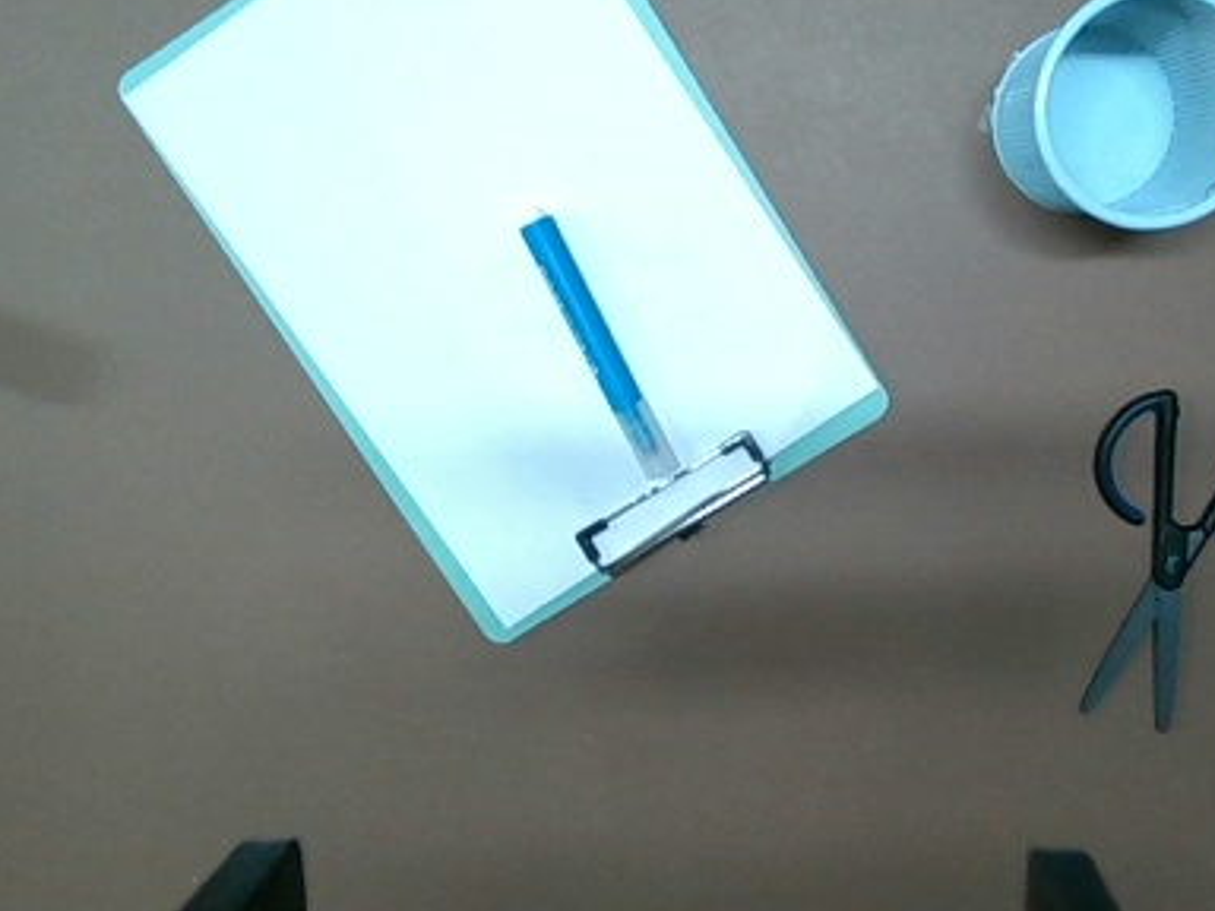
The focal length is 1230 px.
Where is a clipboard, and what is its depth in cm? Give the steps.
Location: (450, 74)
Opposite edges: (307, 372), (710, 104)
Size in pixels = √((710 - 307)² + (372 - 104)²) = 484 px
True size ≈ 22.2 cm
Distance from the camera = focal length · true size / size in pixels = 1230 · 22.2 / 484 = 56.4 cm
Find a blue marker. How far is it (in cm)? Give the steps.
Location: (542, 238)
Opposite edges: (535, 222), (667, 478)
Size in pixels = √((667 - 535)² + (478 - 222)²) = 288 px
True size ≈ 13.0 cm
Distance from the camera = focal length · true size / size in pixels = 1230 · 13.0 / 288 = 55.5 cm
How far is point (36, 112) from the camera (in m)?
0.55
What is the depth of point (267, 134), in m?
0.55
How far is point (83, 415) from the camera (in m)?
0.57
